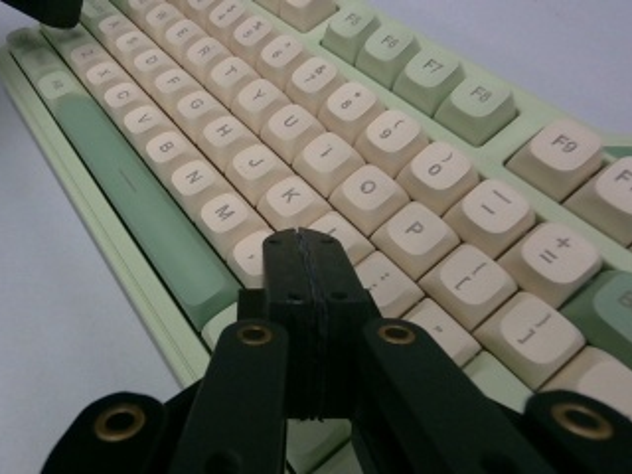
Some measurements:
Depth to the enter key, please. Give it in millimeters. Answer in JSON.
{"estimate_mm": 97}

Is the space bar's width under 33 millimeters? Answer in JSON.
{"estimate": true}

I'm trying to tell which is farther from the camera, the keyboard or the space bar. Answer in JSON.
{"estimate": "keyboard"}

